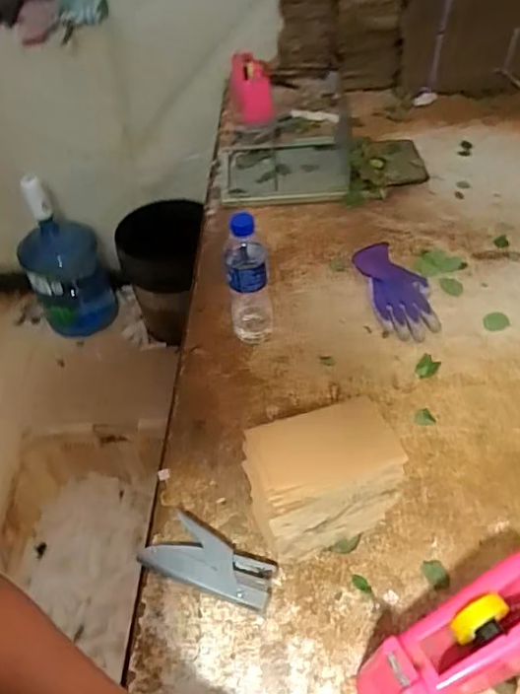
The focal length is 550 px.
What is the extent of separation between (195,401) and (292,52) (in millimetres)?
1129

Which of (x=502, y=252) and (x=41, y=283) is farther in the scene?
(x=41, y=283)

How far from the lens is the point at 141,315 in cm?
189.8

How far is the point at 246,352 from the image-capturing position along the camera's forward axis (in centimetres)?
83.8

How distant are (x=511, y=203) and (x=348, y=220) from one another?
353mm

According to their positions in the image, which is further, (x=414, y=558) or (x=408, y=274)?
(x=408, y=274)

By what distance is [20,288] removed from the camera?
2.02 metres

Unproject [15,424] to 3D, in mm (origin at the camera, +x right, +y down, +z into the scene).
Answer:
(-821, 259, 1842)

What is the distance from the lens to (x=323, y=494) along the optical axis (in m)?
0.56

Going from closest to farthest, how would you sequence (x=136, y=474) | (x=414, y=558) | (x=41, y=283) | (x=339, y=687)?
(x=339, y=687) → (x=414, y=558) → (x=136, y=474) → (x=41, y=283)

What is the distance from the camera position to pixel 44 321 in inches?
79.67

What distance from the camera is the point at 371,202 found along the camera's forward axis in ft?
3.56

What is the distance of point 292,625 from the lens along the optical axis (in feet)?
1.92

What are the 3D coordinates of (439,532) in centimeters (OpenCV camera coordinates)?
(21.1, 21.8, 64.6)

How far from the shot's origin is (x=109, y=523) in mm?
1274

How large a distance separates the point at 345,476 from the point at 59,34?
4.267 ft

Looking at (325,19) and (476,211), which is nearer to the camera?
(476,211)

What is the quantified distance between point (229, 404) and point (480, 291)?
47.3cm

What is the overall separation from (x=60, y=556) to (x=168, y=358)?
794 millimetres

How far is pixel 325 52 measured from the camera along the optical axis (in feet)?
4.48

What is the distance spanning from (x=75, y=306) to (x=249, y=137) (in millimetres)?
1034

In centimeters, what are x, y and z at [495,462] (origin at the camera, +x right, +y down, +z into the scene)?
(30.0, 14.7, 69.8)

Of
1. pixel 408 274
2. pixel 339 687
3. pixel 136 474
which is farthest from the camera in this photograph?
pixel 136 474
